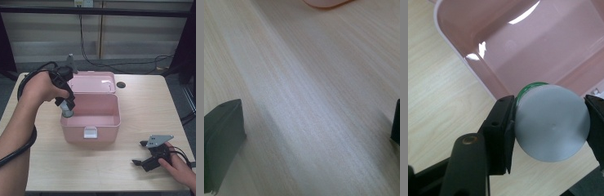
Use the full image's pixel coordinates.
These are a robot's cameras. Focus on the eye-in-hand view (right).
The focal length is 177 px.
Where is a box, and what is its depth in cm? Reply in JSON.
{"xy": [556, 40], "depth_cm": 29.9}
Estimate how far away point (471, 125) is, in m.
0.299
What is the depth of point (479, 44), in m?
0.284
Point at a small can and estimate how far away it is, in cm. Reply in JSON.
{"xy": [552, 122], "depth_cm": 9.1}
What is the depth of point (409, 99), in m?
0.281
